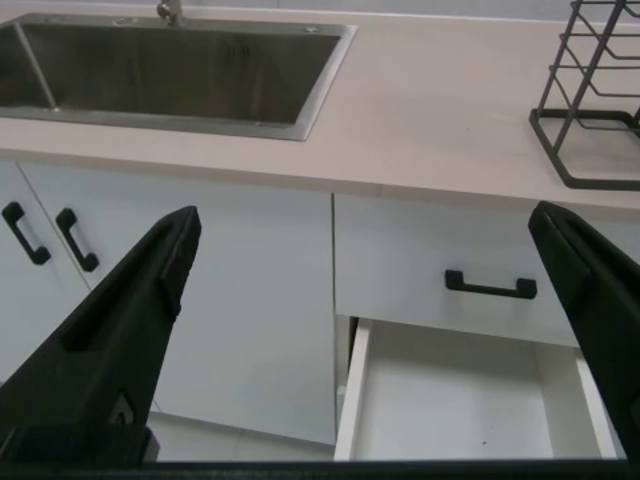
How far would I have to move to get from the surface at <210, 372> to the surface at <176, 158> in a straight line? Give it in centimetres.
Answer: 42.8 centimetres
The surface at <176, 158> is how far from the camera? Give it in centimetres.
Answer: It's roughly 46.2 centimetres from the lens.
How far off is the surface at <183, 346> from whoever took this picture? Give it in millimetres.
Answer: Depth: 709 millimetres.
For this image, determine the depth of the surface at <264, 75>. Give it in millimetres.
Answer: About 820 millimetres.
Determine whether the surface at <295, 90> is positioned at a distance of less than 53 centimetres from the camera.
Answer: Nope
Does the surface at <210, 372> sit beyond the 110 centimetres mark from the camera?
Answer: Nope
